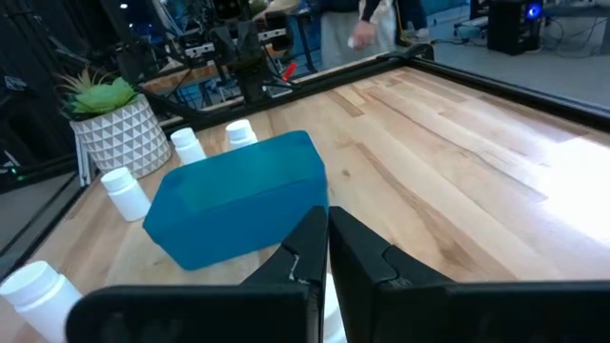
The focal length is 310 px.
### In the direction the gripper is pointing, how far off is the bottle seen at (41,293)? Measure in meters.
0.113 m.

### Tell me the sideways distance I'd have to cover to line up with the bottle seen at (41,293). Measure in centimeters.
Left: 23.5 cm.

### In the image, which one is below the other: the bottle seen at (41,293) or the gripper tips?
The bottle seen at (41,293).

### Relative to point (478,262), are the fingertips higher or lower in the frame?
Higher.

